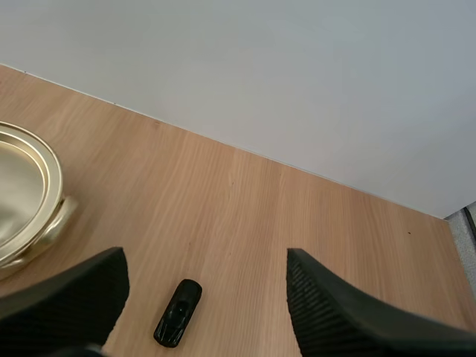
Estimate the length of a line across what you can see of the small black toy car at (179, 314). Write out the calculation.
Real size ≈ 2.7 cm
Endpoints: (166, 307), (189, 319)
Apparent size = √((189 - 166)² + (319 - 307)²) = 26 px
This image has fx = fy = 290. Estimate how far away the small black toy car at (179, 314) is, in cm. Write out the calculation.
Distance = focal length · real size / apparent size = 290 · 2.7 / 26 = 30.1 cm
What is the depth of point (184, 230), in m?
0.37
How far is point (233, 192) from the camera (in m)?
0.42
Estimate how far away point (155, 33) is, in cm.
35.0
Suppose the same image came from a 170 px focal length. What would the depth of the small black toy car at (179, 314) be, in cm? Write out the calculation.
Distance = focal length · real size / apparent size = 170 · 2.7 / 26 = 17.7 cm
